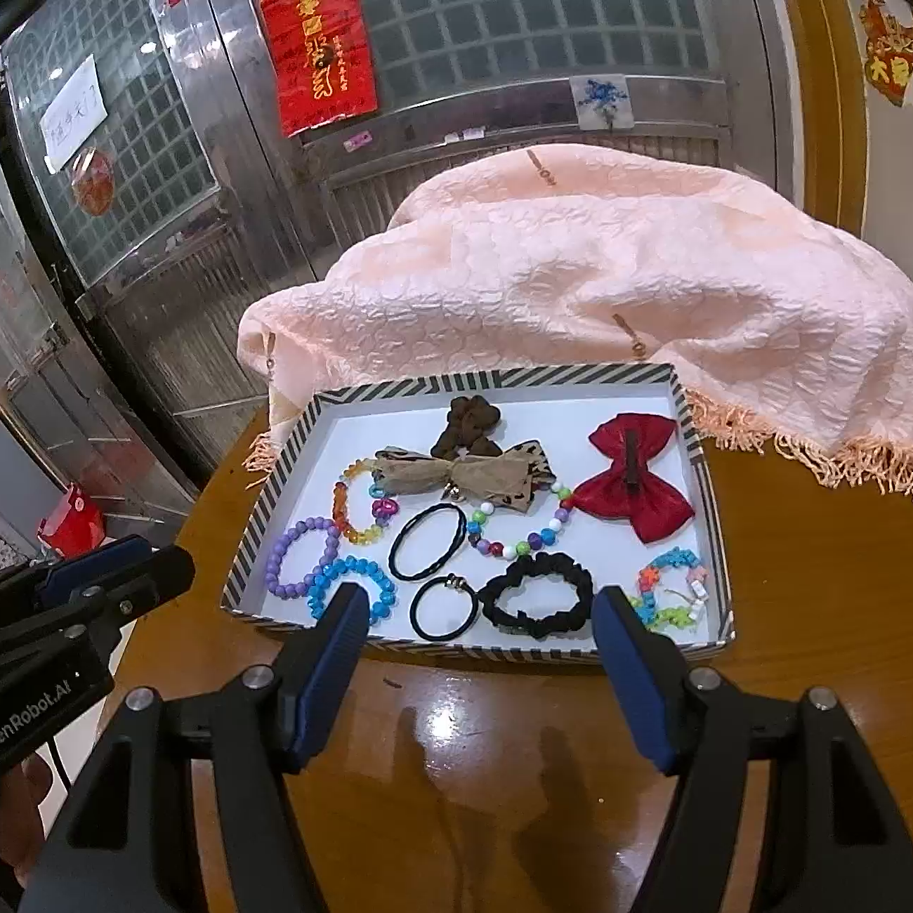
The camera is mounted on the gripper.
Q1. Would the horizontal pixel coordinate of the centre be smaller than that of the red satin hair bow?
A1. Yes

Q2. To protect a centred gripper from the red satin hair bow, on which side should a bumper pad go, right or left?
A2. Right

